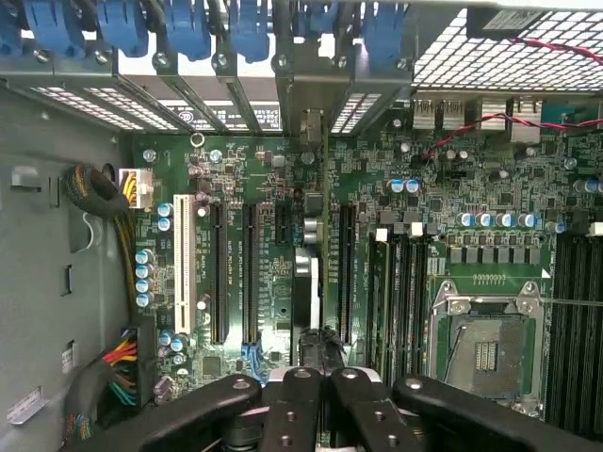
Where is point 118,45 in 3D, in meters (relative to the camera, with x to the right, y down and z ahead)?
(-0.058, -0.058, 0.116)

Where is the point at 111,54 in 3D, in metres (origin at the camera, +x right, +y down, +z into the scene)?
(-0.064, -0.059, 0.124)

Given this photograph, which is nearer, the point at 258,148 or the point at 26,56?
the point at 26,56

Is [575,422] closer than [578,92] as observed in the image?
No

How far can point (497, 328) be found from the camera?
0.795 ft

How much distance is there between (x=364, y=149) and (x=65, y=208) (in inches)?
6.68

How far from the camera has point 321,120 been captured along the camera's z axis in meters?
0.176

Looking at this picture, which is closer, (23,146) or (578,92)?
(23,146)

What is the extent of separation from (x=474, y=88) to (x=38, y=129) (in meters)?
0.213

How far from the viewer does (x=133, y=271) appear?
0.235 m

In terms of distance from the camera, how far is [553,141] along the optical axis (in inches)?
9.34

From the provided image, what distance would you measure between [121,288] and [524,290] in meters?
0.260

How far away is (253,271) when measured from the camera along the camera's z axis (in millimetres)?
238

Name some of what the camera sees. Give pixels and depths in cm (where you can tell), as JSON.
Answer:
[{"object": "gpu", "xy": [313, 282]}, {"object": "motherboard", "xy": [273, 300], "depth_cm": 24.0}, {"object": "processor socket", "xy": [485, 344], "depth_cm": 24.3}]

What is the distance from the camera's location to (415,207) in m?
0.239

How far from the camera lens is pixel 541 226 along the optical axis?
240 millimetres

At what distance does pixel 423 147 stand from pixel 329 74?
12.8 centimetres

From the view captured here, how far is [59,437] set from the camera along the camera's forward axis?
0.173 metres
